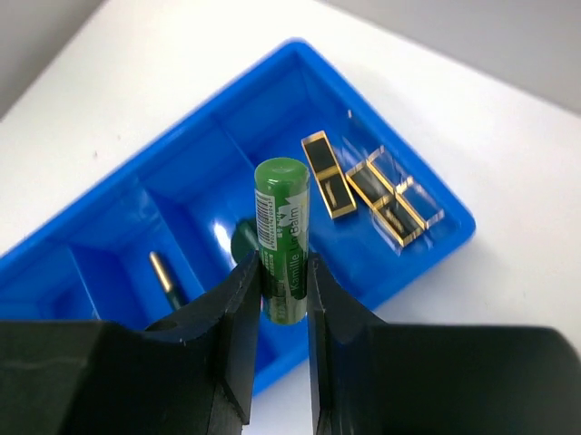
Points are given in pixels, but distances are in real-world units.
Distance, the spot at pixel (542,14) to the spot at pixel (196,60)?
About 0.324 m.
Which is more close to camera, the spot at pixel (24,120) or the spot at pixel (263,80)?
The spot at pixel (263,80).
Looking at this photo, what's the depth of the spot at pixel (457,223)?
About 0.214 m.
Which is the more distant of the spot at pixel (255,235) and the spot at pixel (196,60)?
The spot at pixel (196,60).
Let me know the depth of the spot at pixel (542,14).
About 0.248 m.
